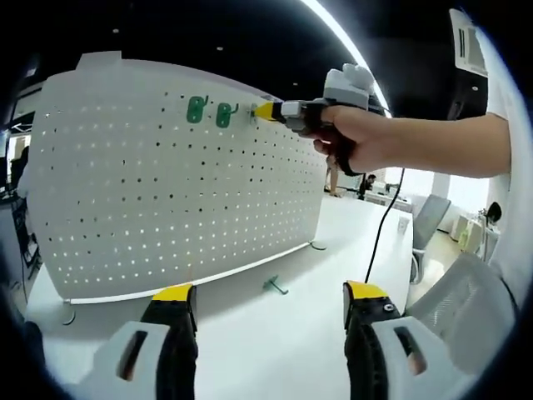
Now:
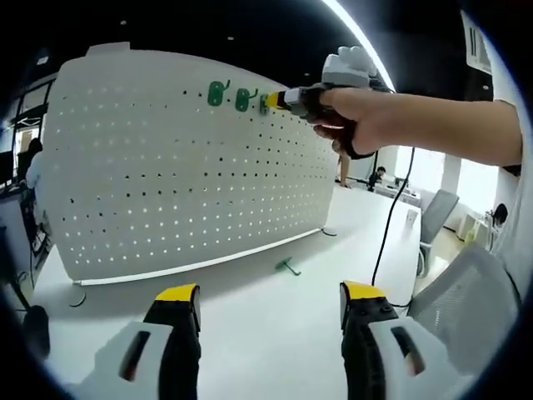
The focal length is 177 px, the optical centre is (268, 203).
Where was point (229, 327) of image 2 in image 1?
[215, 349]
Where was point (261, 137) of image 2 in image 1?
[243, 155]
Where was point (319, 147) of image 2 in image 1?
[308, 161]
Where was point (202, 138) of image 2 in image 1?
[182, 158]
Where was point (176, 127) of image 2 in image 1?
[155, 147]
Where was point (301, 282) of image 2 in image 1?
[290, 300]
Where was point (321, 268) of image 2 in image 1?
[310, 285]
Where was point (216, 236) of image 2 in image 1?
[200, 257]
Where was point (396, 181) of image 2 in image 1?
[386, 187]
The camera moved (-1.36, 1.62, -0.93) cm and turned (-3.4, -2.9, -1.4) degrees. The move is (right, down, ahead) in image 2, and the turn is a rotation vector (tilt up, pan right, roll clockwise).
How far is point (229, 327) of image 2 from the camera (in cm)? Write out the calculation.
Same point in image 1: (215, 349)
Lens distortion: too large to triangulate
Depth ≈ 19.6 cm
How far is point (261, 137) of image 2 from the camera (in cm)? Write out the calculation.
Same point in image 1: (243, 155)
Lens distortion: small
Without the rotation = (243, 155) rotated by (3.4, 2.9, 1.4) degrees = (253, 143)
Parallax in x = 253 - 261 = -8 px, too small to triangulate
Depth ≈ 31.9 cm
